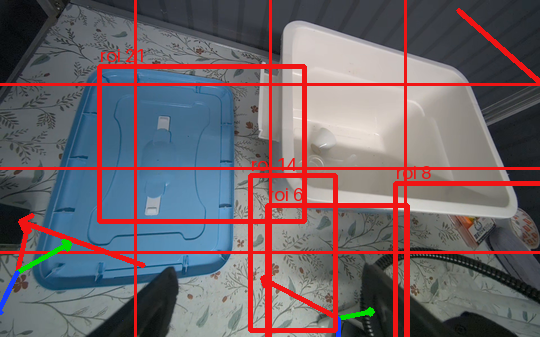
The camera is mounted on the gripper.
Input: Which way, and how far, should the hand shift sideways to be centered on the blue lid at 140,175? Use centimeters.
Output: 20.6 to the left
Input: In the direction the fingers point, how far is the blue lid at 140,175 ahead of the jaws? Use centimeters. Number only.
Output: 20.9
